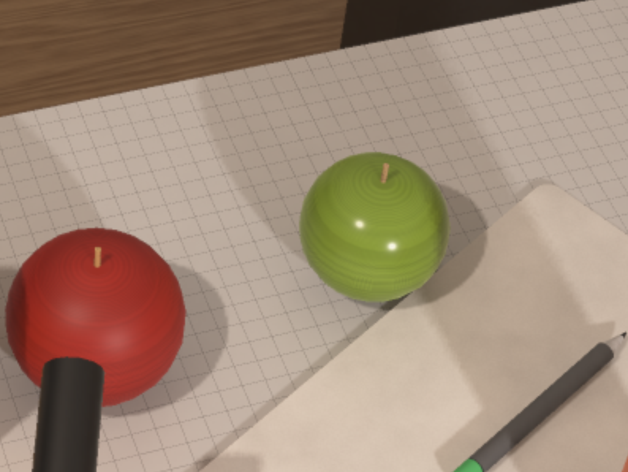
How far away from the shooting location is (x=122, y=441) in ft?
2.807

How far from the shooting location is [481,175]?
3.200 ft

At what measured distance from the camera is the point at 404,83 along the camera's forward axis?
101.0 centimetres

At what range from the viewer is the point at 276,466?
85.2 centimetres

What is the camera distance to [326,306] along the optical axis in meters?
0.914

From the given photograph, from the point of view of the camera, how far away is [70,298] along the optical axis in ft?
2.682

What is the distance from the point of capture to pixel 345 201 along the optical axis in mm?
874

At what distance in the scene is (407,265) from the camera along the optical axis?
34.52 inches

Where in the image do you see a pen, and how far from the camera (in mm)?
(535, 414), 872 mm
